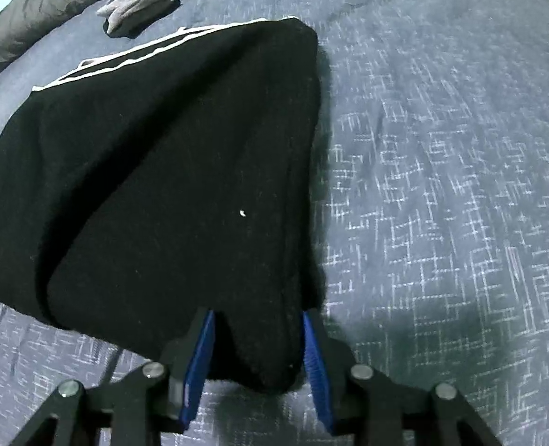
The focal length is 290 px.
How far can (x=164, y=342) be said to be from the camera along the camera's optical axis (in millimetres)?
126

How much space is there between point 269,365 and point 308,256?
62 millimetres

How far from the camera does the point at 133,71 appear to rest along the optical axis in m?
0.22

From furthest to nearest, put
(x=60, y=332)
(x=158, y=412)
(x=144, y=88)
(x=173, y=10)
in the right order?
(x=173, y=10)
(x=144, y=88)
(x=60, y=332)
(x=158, y=412)

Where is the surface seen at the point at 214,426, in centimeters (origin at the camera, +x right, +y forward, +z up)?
(-2.8, 11.2, -9.8)

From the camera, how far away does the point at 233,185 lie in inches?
6.14

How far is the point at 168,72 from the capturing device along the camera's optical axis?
200 mm

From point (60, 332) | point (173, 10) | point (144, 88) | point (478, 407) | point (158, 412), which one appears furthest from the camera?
point (173, 10)

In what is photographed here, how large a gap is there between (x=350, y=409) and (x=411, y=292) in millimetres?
82

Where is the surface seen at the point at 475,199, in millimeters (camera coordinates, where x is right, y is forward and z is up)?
(122, 144, 17)

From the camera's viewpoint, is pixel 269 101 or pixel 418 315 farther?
pixel 269 101

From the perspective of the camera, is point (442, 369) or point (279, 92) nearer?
point (442, 369)

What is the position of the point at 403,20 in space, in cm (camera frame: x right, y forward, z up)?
(14.7, 24.0, 23.0)

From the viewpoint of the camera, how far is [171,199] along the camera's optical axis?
162 mm

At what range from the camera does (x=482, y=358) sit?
3.94 inches

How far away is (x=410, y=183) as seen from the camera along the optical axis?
16.0 cm

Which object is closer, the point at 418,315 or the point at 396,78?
the point at 418,315

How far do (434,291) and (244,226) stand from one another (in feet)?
0.33

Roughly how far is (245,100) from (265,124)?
0.03 meters

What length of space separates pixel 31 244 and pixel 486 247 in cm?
29.5

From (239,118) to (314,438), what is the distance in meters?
0.18

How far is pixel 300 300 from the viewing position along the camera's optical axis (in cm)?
12.6

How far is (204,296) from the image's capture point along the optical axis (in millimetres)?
131
